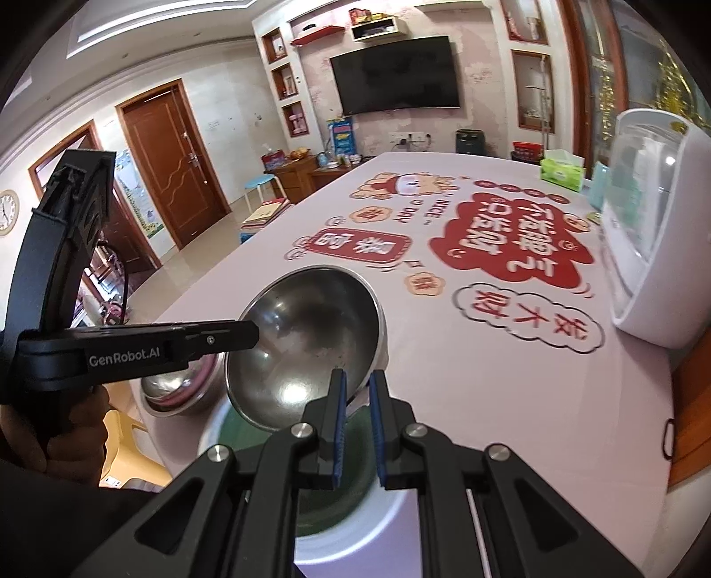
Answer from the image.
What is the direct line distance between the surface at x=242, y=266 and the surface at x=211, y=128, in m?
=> 3.41
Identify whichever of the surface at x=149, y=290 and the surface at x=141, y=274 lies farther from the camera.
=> surface at x=141, y=274
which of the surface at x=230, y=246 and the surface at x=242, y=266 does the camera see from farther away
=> surface at x=230, y=246
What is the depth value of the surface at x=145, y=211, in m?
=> 2.28
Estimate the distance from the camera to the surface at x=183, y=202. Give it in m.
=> 2.77
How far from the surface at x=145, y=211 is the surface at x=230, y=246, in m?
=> 1.28
